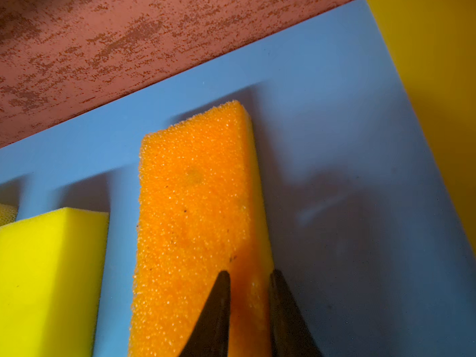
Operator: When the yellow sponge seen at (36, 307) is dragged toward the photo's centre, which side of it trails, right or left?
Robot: left
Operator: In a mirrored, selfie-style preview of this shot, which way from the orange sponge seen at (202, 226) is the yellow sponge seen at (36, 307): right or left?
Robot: right
